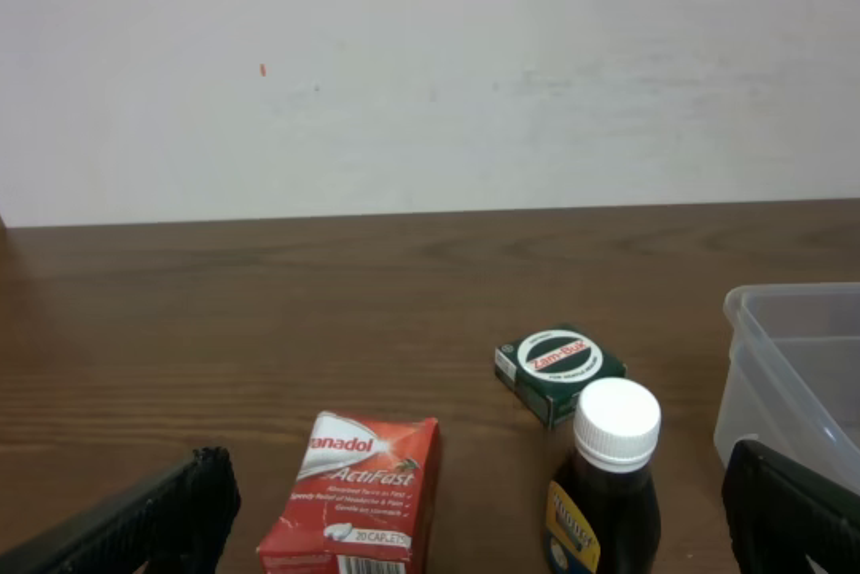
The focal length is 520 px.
Along the approach axis only, how far from the fingertips to the white cap? No need to be exact.
Answer: 72 millimeters.
How far must the arm move sideways so the gripper is aligned with the white cap? No need to be exact.
Answer: Right 53 millimeters.
To get the tool pointing straight at the bottle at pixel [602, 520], which way do I go and by how much? No need to be exact.
Answer: Right 53 millimeters, then down 95 millimeters.
How much more forward travel do the fingers need to be level with the bottle? No need to be exact.
Answer: 68 millimeters.
left/right distance from the fingertips to the small green box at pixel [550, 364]
No need to be exact.
Answer: Right 55 millimeters.
Measured only along the gripper's pointing direction, how far away from the fingertips is the small green box? No need to be exact.
Answer: 213 millimeters.
